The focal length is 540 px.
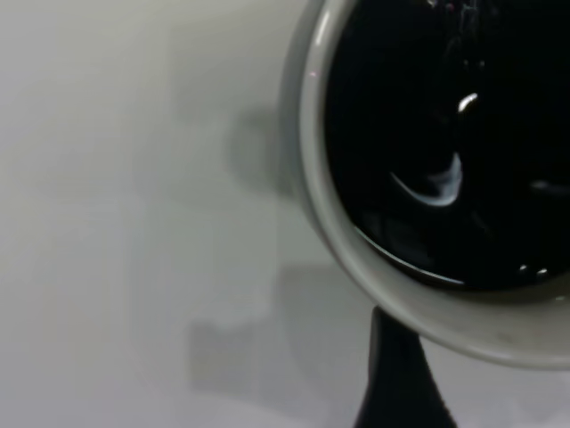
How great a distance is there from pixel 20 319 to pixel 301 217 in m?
0.114

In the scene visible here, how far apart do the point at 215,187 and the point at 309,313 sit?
0.057 meters

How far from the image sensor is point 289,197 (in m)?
0.194

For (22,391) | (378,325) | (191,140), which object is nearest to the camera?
(378,325)

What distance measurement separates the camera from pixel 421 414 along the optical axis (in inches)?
3.25

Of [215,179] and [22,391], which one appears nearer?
[215,179]

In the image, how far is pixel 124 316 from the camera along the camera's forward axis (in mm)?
205

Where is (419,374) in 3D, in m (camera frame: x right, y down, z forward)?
(0.022, 0.026, 0.094)

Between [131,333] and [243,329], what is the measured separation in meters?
0.042

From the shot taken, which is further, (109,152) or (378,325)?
(109,152)

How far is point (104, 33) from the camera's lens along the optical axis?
0.614 feet

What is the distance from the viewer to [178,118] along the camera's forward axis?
19.1 centimetres

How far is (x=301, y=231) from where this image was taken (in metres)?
0.195

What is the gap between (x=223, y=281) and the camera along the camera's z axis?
0.658 feet

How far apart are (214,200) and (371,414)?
0.125 metres

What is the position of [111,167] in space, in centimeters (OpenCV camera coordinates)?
(-6.4, -1.9, 19.6)

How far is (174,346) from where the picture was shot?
0.677ft

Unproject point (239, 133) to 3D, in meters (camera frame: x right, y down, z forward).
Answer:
(-0.018, -0.030, 0.190)

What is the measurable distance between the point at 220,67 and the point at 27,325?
0.122m

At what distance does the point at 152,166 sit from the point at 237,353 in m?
0.076

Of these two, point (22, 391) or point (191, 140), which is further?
point (22, 391)

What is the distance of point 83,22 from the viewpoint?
187mm

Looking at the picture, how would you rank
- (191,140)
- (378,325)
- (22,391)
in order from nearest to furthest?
(378,325) → (191,140) → (22,391)
